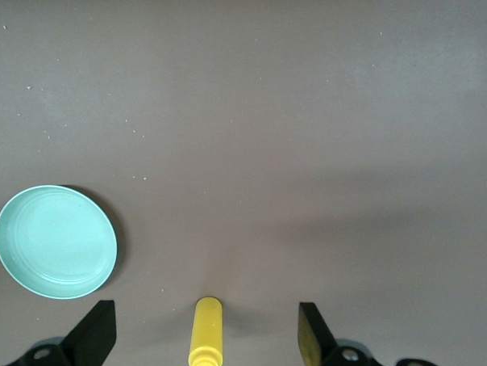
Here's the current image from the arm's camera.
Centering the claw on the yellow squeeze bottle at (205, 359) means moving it 2.1 centimeters to the left and 18.3 centimeters down.
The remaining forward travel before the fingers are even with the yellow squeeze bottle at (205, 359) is 22.3 centimeters.
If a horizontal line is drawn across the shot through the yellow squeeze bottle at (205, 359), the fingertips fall above it.
